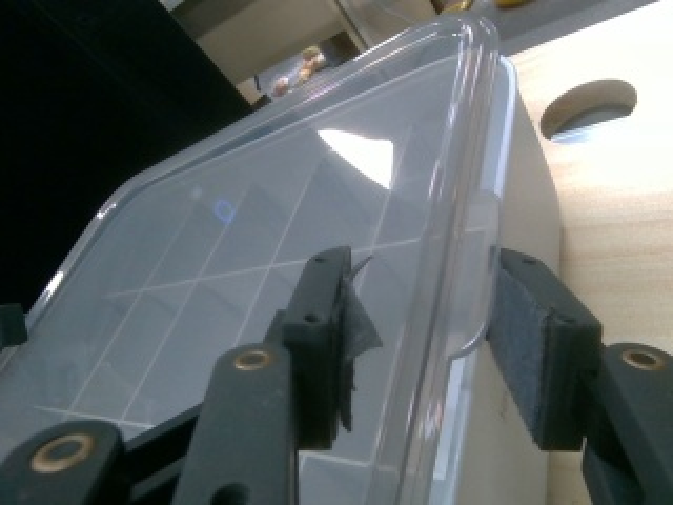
1. whats closer to the camera pixel column 165, row 301 or the lid at column 280, row 211
Reply in plain English.
The nearer one is the lid at column 280, row 211.
2. Compared with pixel column 476, row 232, is pixel column 661, row 327 farther from the camera?
Yep.
3. In the actual world, the lid at column 280, row 211 is how far from pixel column 461, row 384, in mm? Reply in plain English.
Straight line: 130 mm.
4. Estimate how far pixel column 165, row 301 lies from pixel column 661, row 327 in the physical scene. Give it in mm. Reply in plain English.
218 mm
5. Pixel column 617, row 118 and pixel column 144, row 144: distance, in mm? Reply in plain English.
Straight line: 1265 mm.
6. Is pixel column 617, row 118 or pixel column 570, row 118 the nearer one? Reply in plain English.
Closer: pixel column 617, row 118
7. How much extra distance from the camera does pixel column 144, row 144 have compared with pixel column 461, row 384, in mm? Reply in plain English.
Pixel column 144, row 144 is 1185 mm farther back.
8. What's the length of the vector from pixel column 570, row 118 to pixel column 476, row 232, in mm? Reply in plain English.
It comes to 193 mm.
